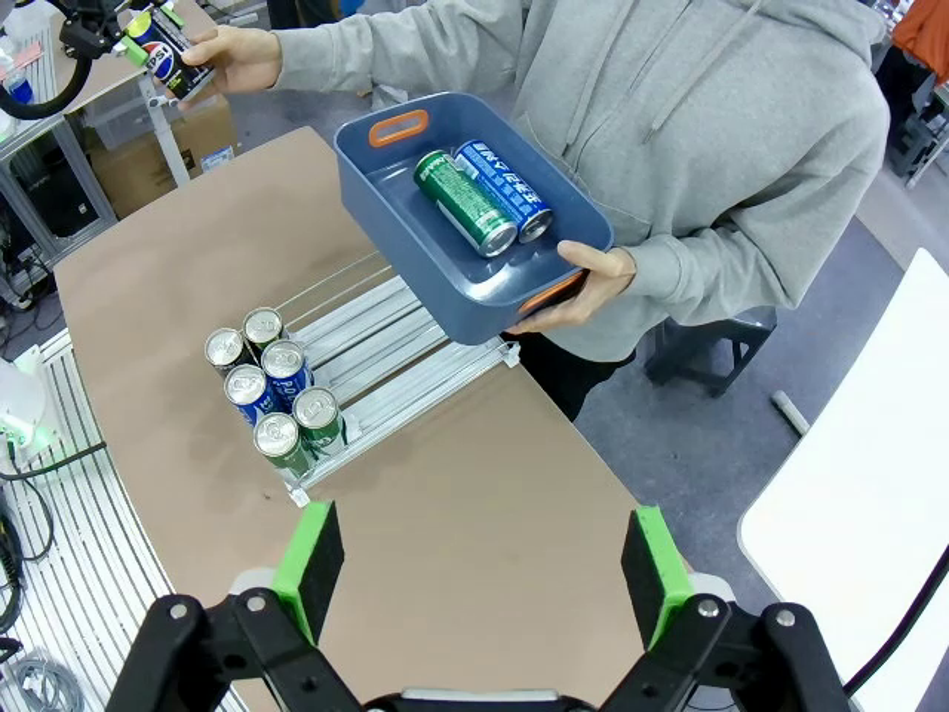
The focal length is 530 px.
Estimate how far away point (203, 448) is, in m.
0.685
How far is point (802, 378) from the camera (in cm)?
191.6
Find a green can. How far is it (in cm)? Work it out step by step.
Pixel: (485, 226)
Edges: (448, 218), (479, 188)
Size in pixels = √((479 - 448)² + (218 - 188)²) = 43 px
Physical size ≈ 4.7 cm
Distance from the camera = focal length × physical size / size in pixels = 530 × 4.7 / 43 = 57.9 cm
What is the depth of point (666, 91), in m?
0.485
